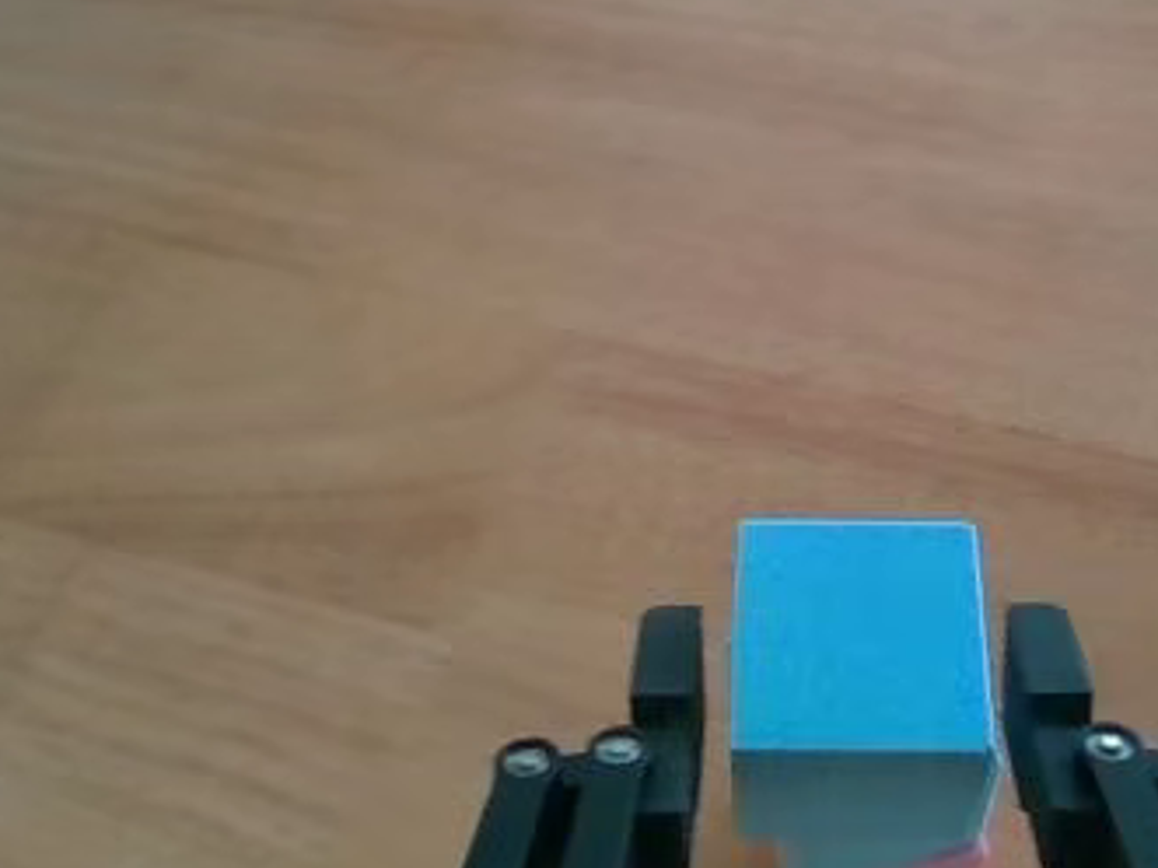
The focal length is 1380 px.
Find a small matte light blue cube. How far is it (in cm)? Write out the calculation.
Pixel: (862, 642)
Edges: (732, 708), (988, 708)
Span in the image = 988 - 732 = 256 px
Physical span ~ 2.9 cm
Depth = focal length * physical span / span in the image = 1380 * 2.9 / 256 = 15.6 cm
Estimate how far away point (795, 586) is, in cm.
16.7
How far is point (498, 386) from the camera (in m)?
0.298
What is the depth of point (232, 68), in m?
0.368
